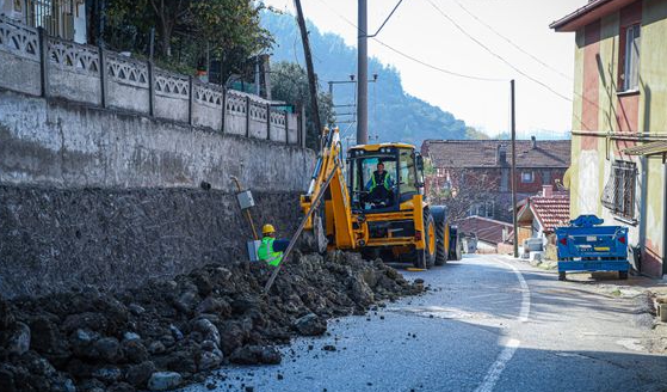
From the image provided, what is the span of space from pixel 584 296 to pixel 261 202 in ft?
25.3

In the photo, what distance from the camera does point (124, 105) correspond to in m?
13.6

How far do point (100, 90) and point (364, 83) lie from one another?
496 inches

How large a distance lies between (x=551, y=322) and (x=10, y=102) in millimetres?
8152

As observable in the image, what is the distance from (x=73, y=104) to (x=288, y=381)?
6028mm

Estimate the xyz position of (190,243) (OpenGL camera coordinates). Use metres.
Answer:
(-2.62, -0.86, -14.81)

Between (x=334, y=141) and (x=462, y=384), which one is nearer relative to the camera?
(x=462, y=384)

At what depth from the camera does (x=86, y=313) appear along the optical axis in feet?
27.5

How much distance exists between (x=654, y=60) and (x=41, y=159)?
604 inches

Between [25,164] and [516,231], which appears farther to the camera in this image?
[516,231]

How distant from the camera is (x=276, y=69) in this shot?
48.1 metres

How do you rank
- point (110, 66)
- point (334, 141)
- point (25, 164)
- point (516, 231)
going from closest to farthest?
1. point (25, 164)
2. point (110, 66)
3. point (334, 141)
4. point (516, 231)

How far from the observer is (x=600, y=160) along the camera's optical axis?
81.8 feet

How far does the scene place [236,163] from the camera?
18.2 metres

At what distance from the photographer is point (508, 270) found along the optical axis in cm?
2245

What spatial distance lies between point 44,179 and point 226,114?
24.1ft

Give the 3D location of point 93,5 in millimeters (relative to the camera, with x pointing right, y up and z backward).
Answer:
(-6795, 5393, -22956)

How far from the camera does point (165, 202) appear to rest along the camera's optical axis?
1417 cm

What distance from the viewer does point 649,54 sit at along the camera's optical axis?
67.2 ft

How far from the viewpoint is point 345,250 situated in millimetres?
19692

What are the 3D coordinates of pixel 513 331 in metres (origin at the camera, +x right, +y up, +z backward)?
(2.45, -1.84, -10.96)

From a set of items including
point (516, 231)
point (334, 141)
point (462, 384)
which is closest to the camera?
point (462, 384)

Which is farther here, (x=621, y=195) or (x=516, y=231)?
(x=516, y=231)
